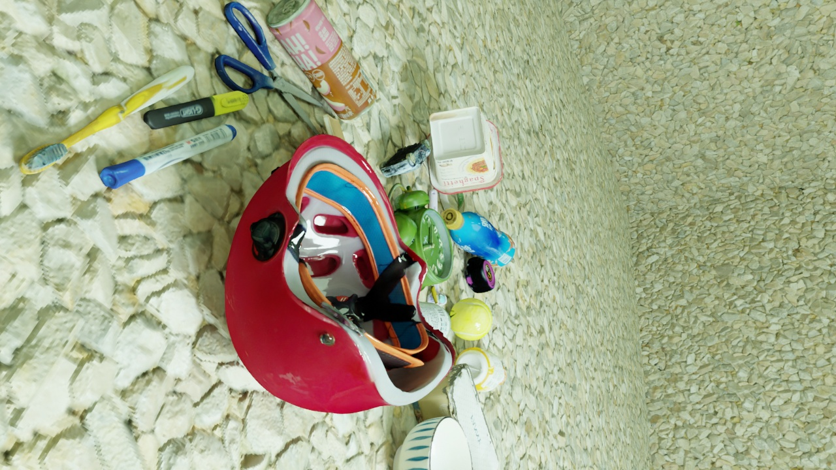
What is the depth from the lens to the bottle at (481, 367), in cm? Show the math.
Edge pixels: (466, 348), (497, 387)
Actual span parallel to the image plane ~ 7.5 cm
Apparent span = sqrt((497 - 466)**2 + (387 - 348)**2) = 50 px
Focal length ~ 600 px
Distance = focal length * actual span / apparent span = 600 * 7.5 / 50 = 90.0 cm
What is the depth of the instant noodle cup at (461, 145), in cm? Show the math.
Edge pixels: (465, 107), (465, 192)
Actual span parallel to the image plane ~ 12.9 cm
Apparent span = 192 - 107 = 85 px
Distance = focal length * actual span / apparent span = 600 * 12.9 / 85 = 91.1 cm
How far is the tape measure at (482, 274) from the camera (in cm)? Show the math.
Edge pixels: (478, 256), (478, 293)
Actual span parallel to the image plane ~ 6.2 cm
Apparent span = 293 - 256 = 37 px
Distance = focal length * actual span / apparent span = 600 * 6.2 / 37 = 100.5 cm
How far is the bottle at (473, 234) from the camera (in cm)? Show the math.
Edge pixels: (441, 215), (514, 254)
Actual span parallel to the image plane ~ 13.9 cm
Apparent span = sqrt((514 - 441)**2 + (254 - 215)**2) = 83 px
Distance = focal length * actual span / apparent span = 600 * 13.9 / 83 = 100.5 cm
